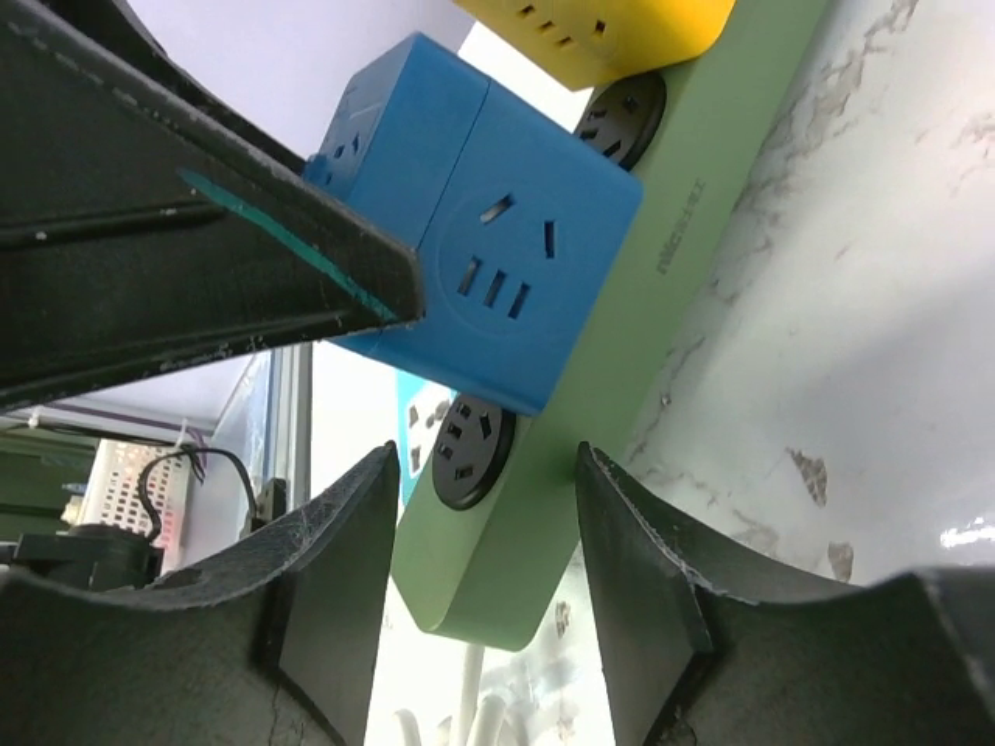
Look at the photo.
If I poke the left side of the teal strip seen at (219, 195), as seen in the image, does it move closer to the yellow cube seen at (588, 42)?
Yes
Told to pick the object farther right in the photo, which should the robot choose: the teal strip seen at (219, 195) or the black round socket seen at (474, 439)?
The black round socket
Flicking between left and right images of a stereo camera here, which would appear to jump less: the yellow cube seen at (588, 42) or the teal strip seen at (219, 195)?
The yellow cube
